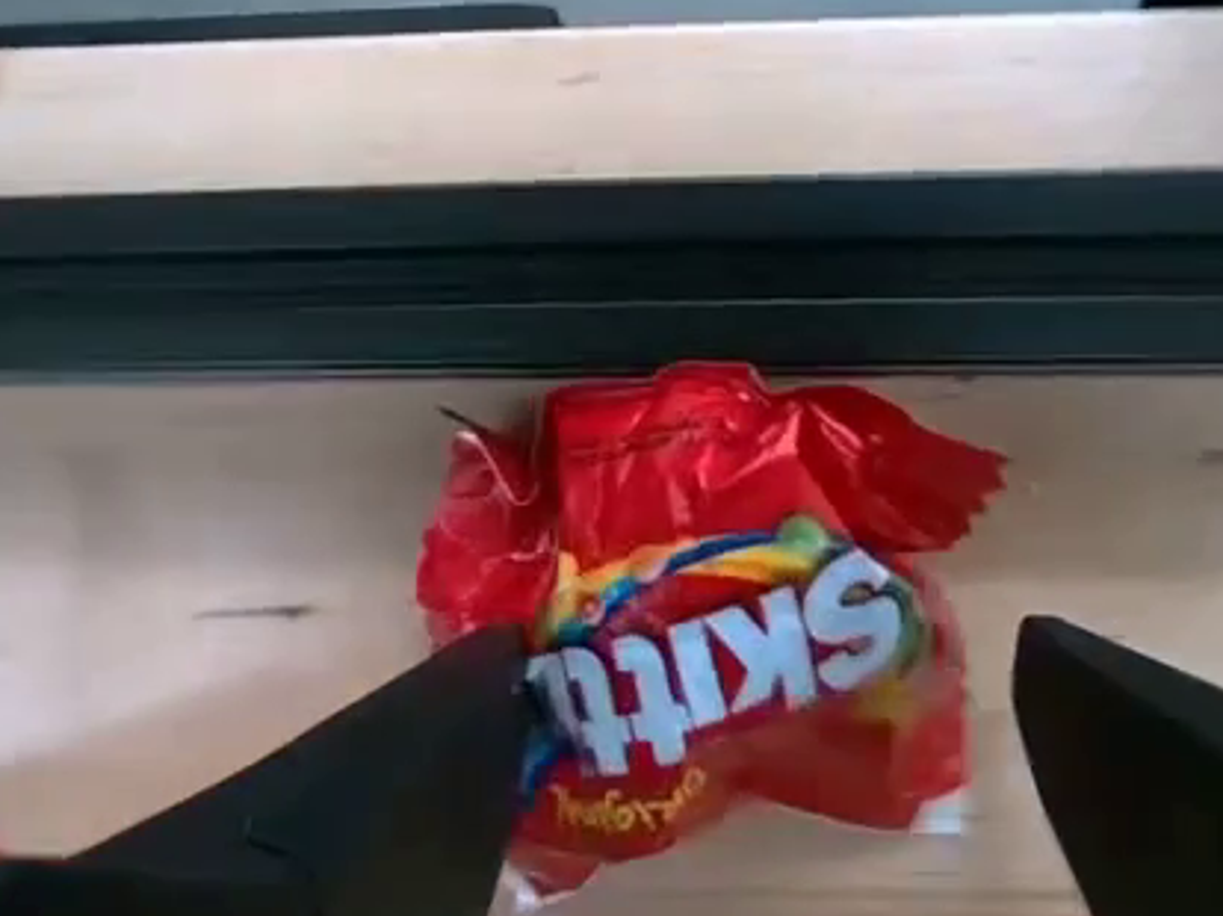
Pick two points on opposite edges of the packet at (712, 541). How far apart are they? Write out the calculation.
Real size ≈ 4.9 cm
Endpoints: (678, 364), (762, 799)
Size in pixels = √((762 - 678)² + (799 - 364)²) = 443 px
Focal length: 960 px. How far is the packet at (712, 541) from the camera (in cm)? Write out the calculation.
Distance = focal length · real size / size in pixels = 960 · 4.9 / 443 = 10.6 cm
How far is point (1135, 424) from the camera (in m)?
0.118
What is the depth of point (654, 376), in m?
0.113
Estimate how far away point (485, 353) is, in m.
0.115
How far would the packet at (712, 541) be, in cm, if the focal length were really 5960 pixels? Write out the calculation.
Distance = focal length · real size / size in pixels = 5960 · 4.9 / 443 = 65.9 cm
